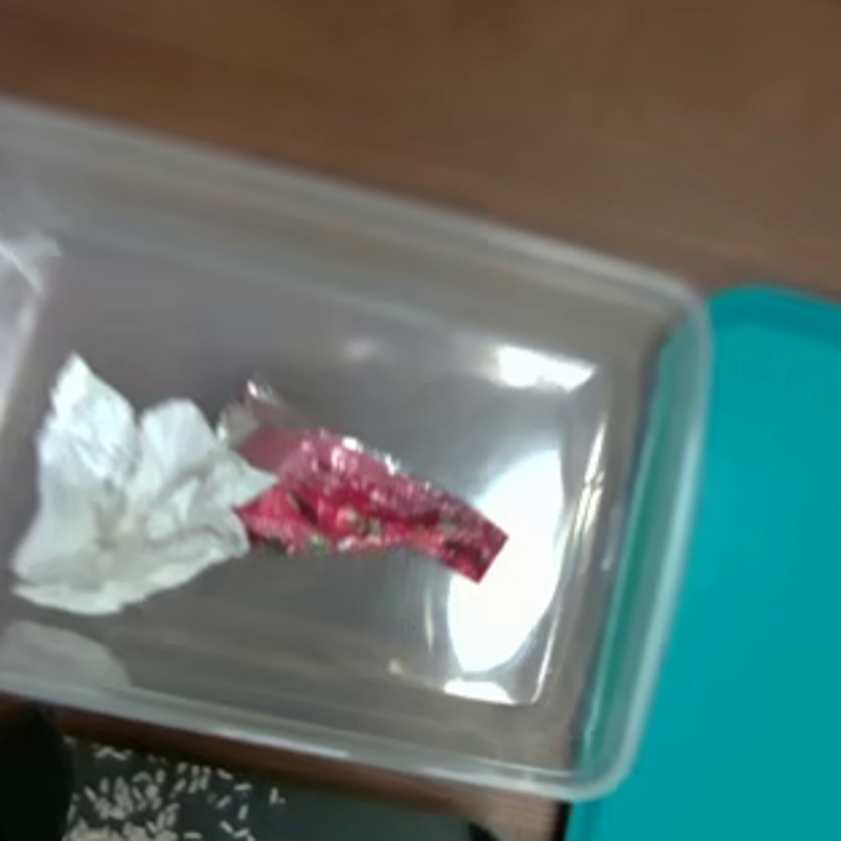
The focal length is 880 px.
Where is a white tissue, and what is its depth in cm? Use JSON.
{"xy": [149, 483], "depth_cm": 34.0}
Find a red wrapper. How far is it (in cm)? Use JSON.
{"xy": [346, 505], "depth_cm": 36.0}
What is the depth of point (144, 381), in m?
0.387
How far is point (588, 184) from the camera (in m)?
0.429
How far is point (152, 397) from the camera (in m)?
0.387
